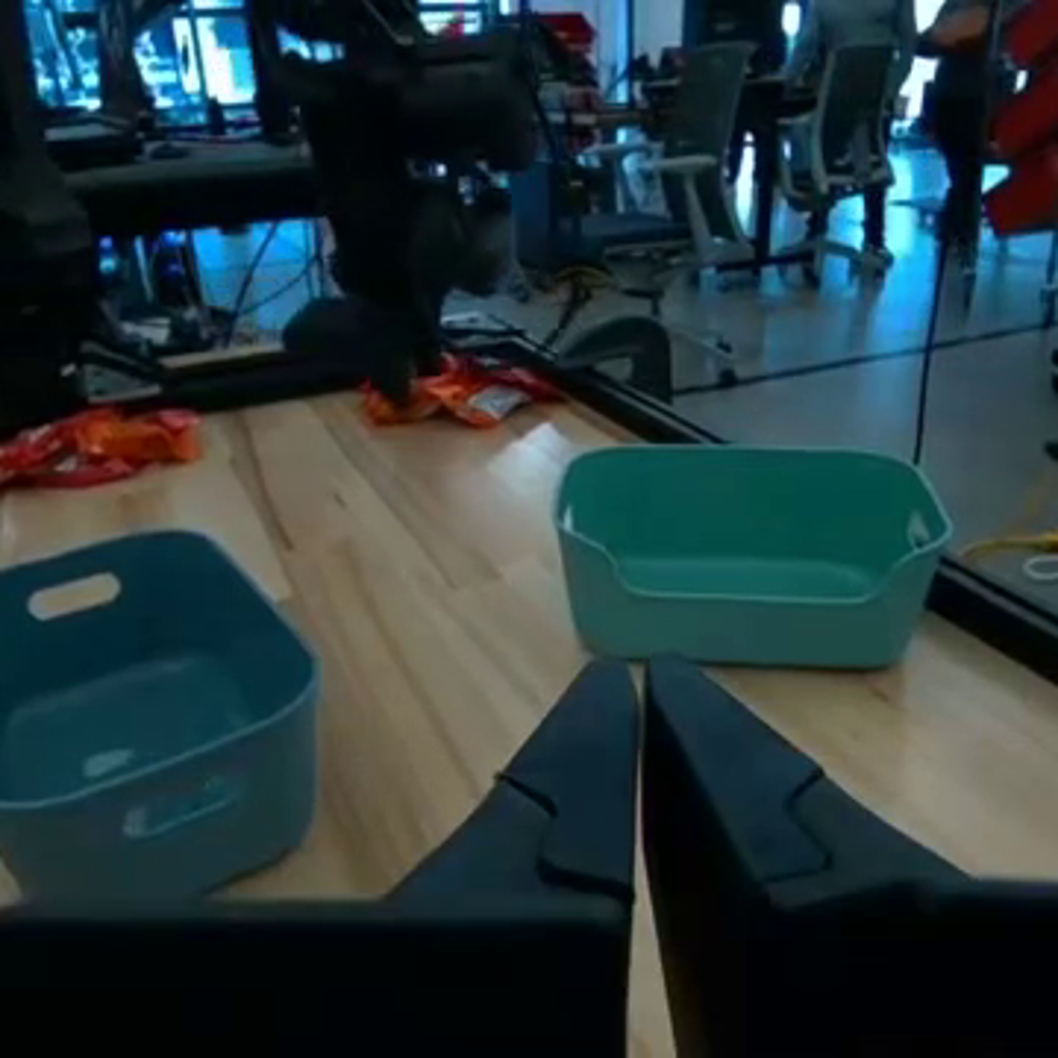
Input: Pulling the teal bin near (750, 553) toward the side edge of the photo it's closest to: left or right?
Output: Right
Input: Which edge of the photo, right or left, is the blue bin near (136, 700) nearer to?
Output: Left
